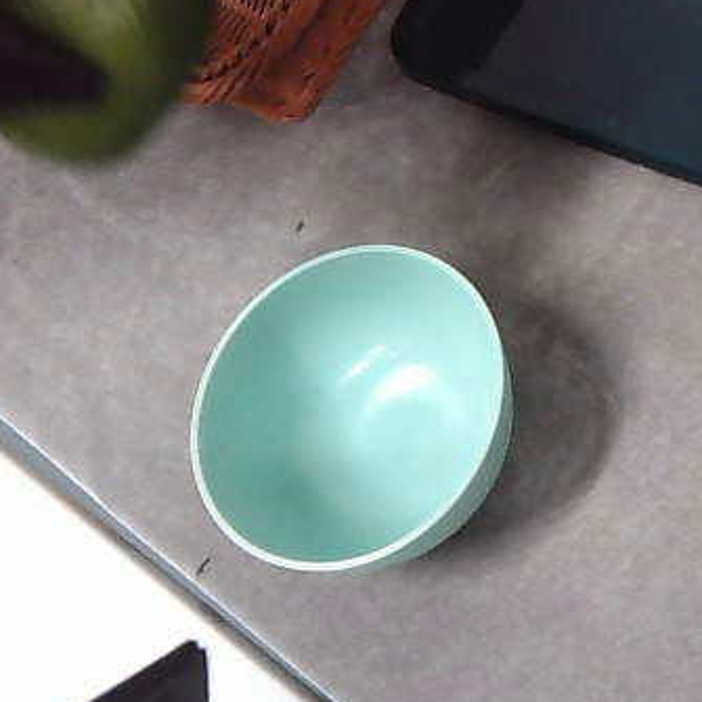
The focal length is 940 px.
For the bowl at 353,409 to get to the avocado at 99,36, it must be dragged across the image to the left.
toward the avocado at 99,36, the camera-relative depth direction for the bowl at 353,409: closer
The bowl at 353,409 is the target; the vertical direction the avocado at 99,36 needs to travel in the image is down.
